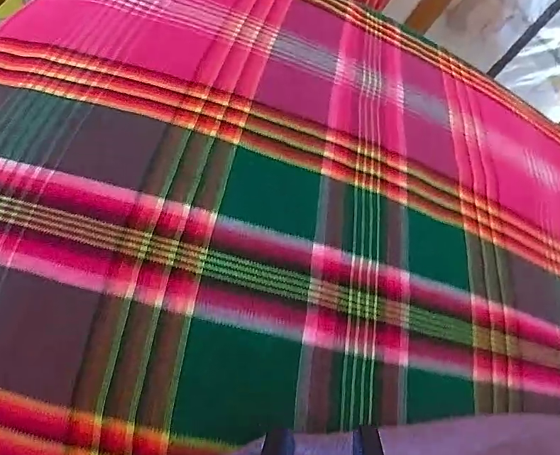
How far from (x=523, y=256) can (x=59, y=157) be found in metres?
0.225

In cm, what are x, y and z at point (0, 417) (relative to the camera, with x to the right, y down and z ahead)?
(-8.1, 4.7, 9.7)

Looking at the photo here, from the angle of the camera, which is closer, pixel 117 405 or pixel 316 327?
pixel 117 405

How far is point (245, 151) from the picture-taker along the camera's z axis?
0.178 metres

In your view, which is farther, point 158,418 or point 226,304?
point 226,304

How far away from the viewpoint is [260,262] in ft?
0.498

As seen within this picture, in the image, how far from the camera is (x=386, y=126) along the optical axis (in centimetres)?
22.1

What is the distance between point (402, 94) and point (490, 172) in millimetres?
69

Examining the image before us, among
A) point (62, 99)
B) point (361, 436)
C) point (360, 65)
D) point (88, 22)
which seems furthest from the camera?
point (360, 65)

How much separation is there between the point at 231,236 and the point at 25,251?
0.235ft

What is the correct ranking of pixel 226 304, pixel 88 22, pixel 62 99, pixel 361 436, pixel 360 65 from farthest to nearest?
1. pixel 360 65
2. pixel 88 22
3. pixel 62 99
4. pixel 226 304
5. pixel 361 436

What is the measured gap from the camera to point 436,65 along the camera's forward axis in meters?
0.286

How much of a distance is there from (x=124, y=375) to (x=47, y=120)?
0.346ft

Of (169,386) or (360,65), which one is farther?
(360,65)

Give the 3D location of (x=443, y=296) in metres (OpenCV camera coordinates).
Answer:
(0.069, 0.028, 0.174)

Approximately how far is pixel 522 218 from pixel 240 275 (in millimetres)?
177

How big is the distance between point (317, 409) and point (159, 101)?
0.450 ft

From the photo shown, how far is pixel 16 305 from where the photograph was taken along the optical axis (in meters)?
0.116

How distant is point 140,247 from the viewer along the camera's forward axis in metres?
0.140

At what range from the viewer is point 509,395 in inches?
6.31

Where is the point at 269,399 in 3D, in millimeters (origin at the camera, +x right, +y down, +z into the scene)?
(-4, 52, 127)

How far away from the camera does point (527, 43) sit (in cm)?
129.5

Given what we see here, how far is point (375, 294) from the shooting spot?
16.2 centimetres
